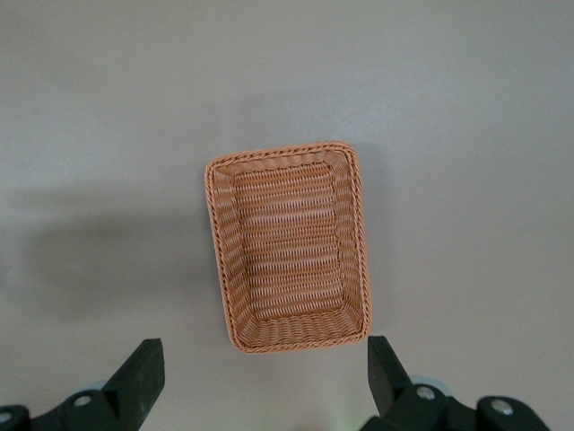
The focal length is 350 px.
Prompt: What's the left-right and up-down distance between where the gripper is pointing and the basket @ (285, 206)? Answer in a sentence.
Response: To center the basket @ (285, 206) on the tool axis, the gripper moves 0.9 centimetres to the right and 2.7 centimetres up.

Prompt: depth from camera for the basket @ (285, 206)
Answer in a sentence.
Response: From the lens, the basket @ (285, 206) is about 60.4 centimetres away.

